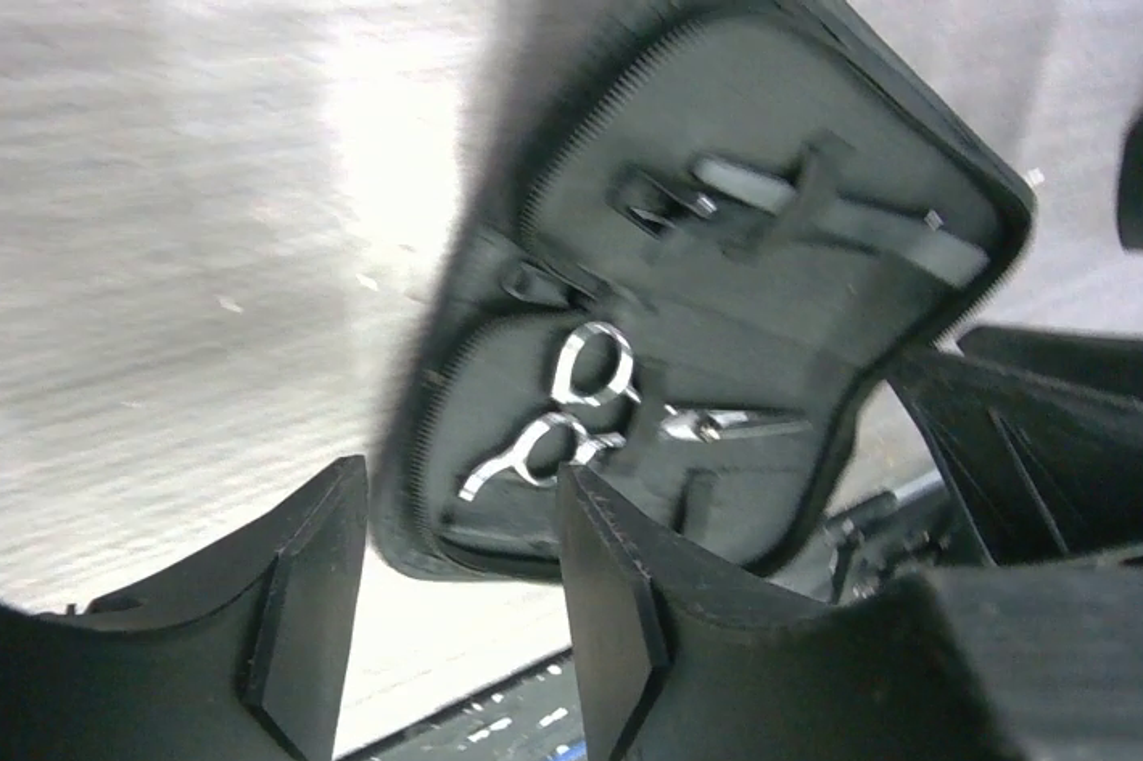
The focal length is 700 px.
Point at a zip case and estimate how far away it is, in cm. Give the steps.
Location: (749, 218)
Edges: (481, 577), (880, 41)
Span in the image = √((880 - 481)² + (577 - 41)²) = 668 px
Physical span ≈ 18.8 cm
Depth = focal length · physical span / span in the image = 700 · 18.8 / 668 = 19.7 cm
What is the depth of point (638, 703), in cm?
7.8
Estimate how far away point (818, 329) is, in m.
0.27
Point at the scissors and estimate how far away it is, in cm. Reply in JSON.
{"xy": [696, 425], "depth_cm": 25.6}
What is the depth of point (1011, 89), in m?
0.28
